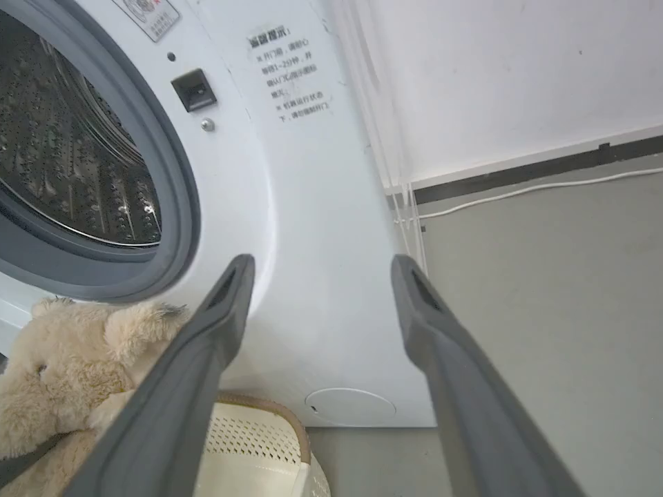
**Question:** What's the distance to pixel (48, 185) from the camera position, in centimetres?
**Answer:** 39.6

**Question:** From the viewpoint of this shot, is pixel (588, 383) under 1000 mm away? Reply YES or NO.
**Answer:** YES.

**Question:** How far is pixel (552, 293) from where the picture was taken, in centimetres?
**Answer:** 55.4

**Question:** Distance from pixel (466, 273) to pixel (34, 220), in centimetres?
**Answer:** 67.6

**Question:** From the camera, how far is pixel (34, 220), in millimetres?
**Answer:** 399

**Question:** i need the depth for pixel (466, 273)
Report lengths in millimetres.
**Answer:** 641

